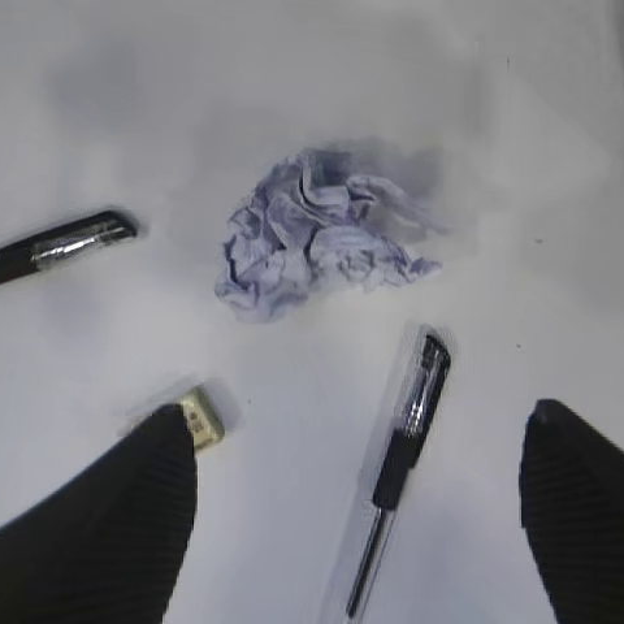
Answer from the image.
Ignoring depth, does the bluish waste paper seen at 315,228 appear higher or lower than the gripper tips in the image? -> The bluish waste paper seen at 315,228 is higher in the image.
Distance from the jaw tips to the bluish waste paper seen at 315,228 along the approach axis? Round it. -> That'd be 10 centimetres.
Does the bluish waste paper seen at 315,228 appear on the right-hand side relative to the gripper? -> nope
